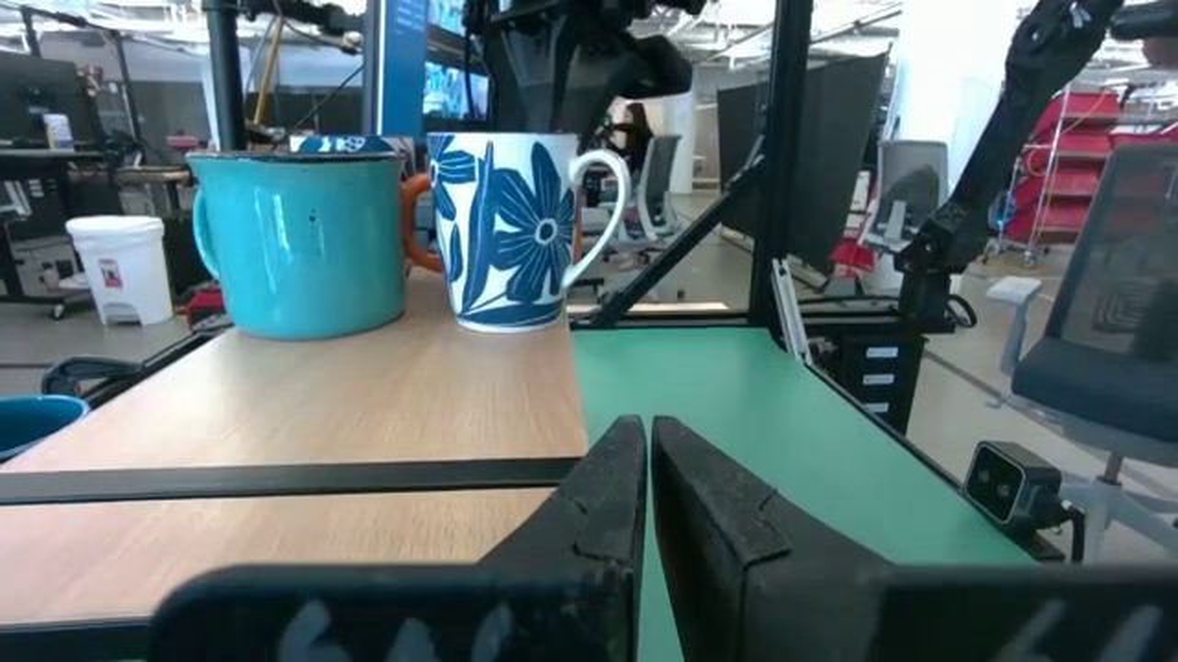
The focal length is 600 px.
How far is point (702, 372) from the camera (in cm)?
67.0
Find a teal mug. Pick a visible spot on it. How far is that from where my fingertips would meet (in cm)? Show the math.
Where the fingertips would meet: at (649, 441), depth ≈ 11.0 cm
Teal mug: at (297, 241), depth ≈ 30.2 cm
Ahead = object depth - fingertip depth = 30.2 - 11.0 = 19.2 cm
Right of the fingertips ≈ -16.1 cm
Down from the fingertips ≈ -6.7 cm
Straight-line distance = √(ahead² + right² + down²) = √(19.2² + (-16.1)² + (-6.7)²) = 25.9 cm
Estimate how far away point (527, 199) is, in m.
0.31
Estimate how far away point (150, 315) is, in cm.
342.8
